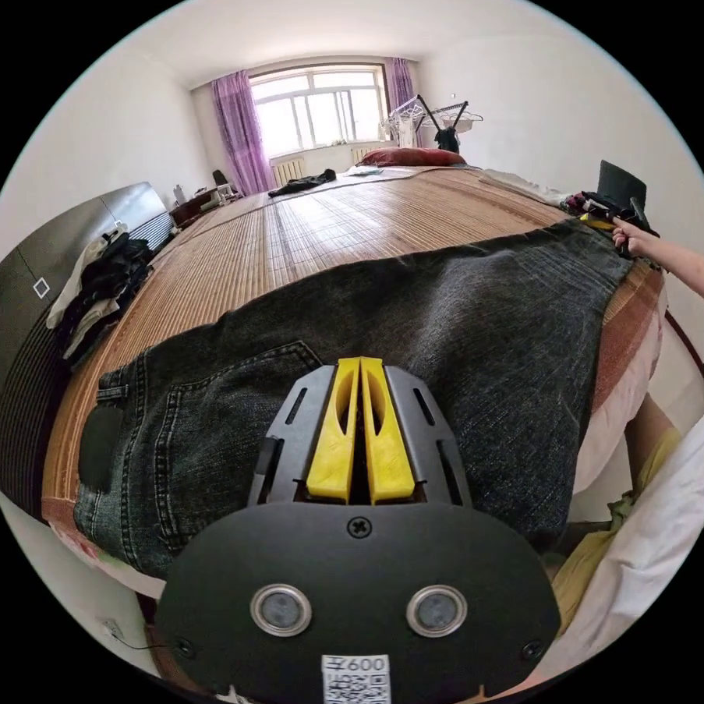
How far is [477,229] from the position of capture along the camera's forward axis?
0.449m

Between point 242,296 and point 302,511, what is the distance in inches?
15.91

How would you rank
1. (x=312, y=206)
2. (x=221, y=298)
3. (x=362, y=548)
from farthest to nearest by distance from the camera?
(x=312, y=206) > (x=221, y=298) > (x=362, y=548)

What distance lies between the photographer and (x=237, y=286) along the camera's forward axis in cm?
40.6

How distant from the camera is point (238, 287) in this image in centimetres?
40.3

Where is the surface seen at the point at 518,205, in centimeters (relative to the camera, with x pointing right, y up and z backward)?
(59.5, 53.8, -55.3)

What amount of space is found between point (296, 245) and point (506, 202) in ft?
2.523

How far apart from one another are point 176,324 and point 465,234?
25.94 inches

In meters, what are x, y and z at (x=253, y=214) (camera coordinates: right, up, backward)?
(-0.480, 0.674, -0.894)

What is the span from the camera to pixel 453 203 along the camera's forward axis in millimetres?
607

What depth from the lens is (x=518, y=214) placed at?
1.705 ft

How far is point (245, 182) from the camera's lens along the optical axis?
2.983 metres

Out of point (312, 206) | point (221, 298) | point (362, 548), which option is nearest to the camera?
point (362, 548)

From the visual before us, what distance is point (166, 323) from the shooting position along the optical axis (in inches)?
14.87

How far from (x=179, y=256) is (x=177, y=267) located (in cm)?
18.2

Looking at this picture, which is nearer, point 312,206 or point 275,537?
point 275,537

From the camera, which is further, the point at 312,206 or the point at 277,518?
the point at 312,206

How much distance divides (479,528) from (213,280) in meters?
0.604

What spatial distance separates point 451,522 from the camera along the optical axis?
1.72 inches

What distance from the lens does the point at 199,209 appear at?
1744 mm

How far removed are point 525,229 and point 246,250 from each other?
791 mm

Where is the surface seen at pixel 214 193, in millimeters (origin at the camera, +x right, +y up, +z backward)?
(-1497, 1731, -1763)

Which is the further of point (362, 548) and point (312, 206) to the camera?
point (312, 206)
